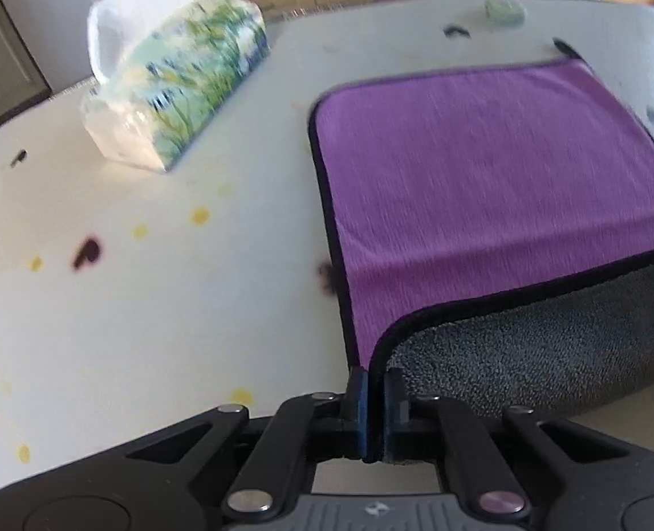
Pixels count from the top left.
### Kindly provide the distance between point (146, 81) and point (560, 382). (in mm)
approximately 330mm

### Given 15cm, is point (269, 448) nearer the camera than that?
yes

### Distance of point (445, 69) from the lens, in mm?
approximately 348mm

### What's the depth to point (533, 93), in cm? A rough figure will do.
approximately 32cm

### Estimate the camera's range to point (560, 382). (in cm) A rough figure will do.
approximately 16cm

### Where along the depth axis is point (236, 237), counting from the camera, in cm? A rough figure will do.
approximately 28cm

